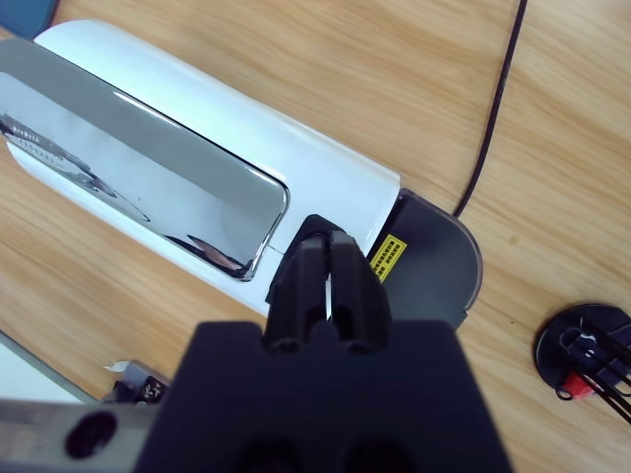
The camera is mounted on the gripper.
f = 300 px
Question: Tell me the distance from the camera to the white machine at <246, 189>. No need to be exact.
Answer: 13 cm.

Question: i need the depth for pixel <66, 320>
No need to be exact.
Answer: 44 cm.

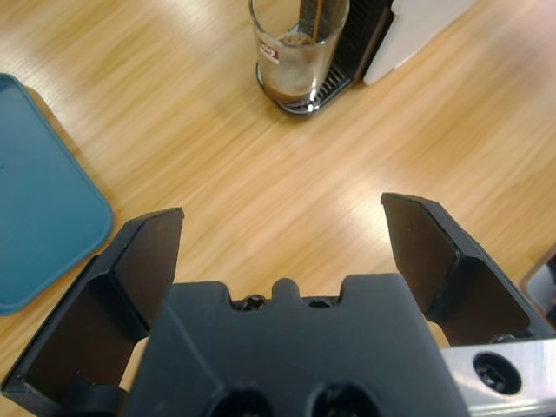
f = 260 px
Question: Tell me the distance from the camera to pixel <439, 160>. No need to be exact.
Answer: 29 cm.

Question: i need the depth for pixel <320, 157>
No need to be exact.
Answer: 28 cm.

